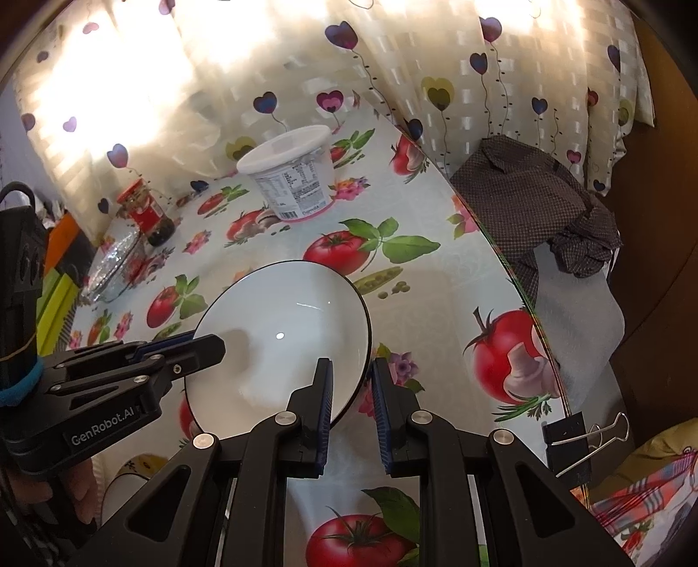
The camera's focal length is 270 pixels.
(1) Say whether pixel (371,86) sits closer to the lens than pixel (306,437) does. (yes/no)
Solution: No
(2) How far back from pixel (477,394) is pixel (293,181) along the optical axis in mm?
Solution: 118
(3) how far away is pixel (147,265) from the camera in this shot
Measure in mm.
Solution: 399
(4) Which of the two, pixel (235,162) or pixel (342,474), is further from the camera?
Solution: pixel (235,162)
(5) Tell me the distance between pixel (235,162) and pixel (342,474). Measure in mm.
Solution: 588
